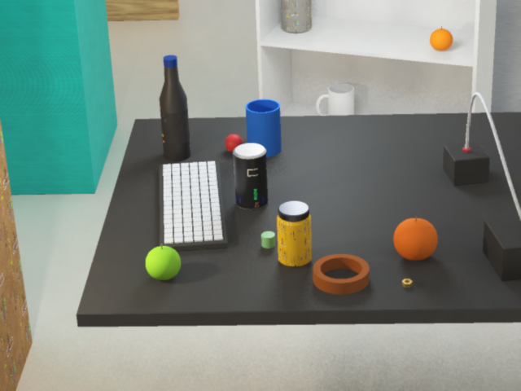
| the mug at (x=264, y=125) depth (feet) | 8.9 |
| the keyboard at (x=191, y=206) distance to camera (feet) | 8.3 |
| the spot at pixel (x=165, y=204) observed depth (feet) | 8.3 |
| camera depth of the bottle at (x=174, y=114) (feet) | 8.9 |
